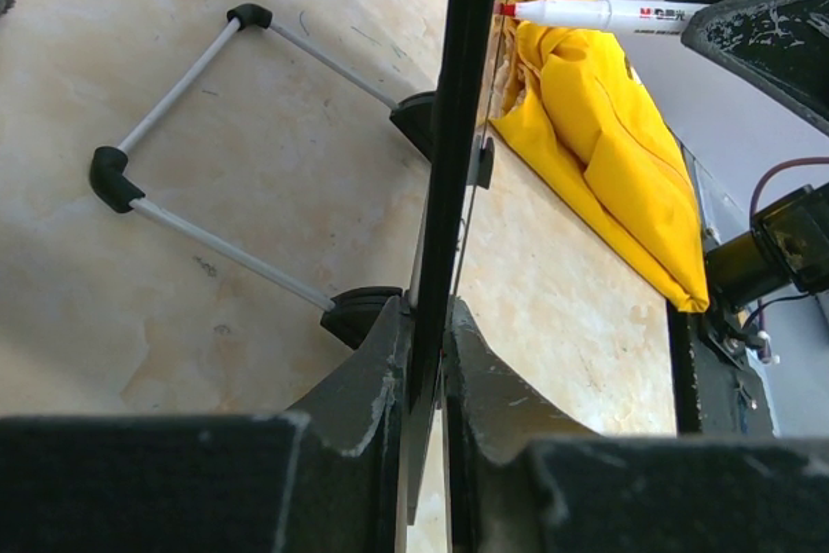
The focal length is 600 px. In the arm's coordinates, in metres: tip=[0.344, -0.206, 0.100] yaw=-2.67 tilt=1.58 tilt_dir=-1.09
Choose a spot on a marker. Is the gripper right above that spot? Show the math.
Marker: at (616, 15)
Where the gripper would land: (268, 430)
Error right in the picture: about 0.027 m
Error up in the picture: about 0.085 m
Picture right, in the arm's axes = (cos(yaw), sin(yaw)) = (cos(-2.67), sin(-2.67)) = (-0.891, -0.454)
Picture up, in the arm's axes = (-sin(yaw), cos(yaw)) = (0.454, -0.891)
Move = error right * picture right + error up * picture up = 0.027 * (-0.891, -0.454) + 0.085 * (0.454, -0.891) = (0.015, -0.088) m
Goal = tip + move = (0.344, -0.206) + (0.015, -0.088) = (0.359, -0.294) m
Length of the move = sqrt(0.015^2 + (-0.088)^2) = 0.089 m
Lined up (within 0.02 m)? 0.089 >= 0.02, so no
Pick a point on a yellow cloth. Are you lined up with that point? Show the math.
Yellow cloth: at (584, 128)
Where the gripper would land: (268, 430)
Error right in the picture: about 0.186 m
Error up in the picture: about 0.266 m
Picture right, in the arm's axes = (cos(yaw), sin(yaw)) = (cos(-2.67), sin(-2.67)) = (-0.891, -0.454)
Picture up, in the arm's axes = (-sin(yaw), cos(yaw)) = (0.454, -0.891)
Move = error right * picture right + error up * picture up = 0.186 * (-0.891, -0.454) + 0.266 * (0.454, -0.891) = (-0.045, -0.321) m
Goal = tip + move = (0.344, -0.206) + (-0.045, -0.321) = (0.299, -0.527) m
Length of the move = sqrt((-0.045)^2 + (-0.321)^2) = 0.324 m
Lined up (within 0.02 m)? 0.324 >= 0.02, so no
